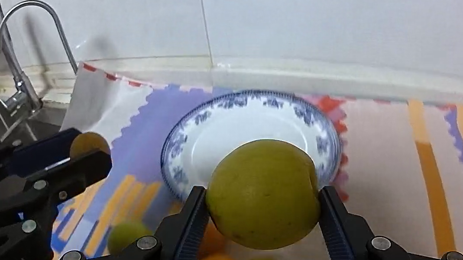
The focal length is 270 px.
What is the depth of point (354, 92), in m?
0.377
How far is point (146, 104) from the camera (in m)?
0.426
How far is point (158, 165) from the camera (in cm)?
31.8
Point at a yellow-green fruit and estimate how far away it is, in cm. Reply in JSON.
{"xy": [263, 203], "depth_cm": 9.1}
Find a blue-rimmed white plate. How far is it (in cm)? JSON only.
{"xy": [234, 120], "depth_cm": 37.1}
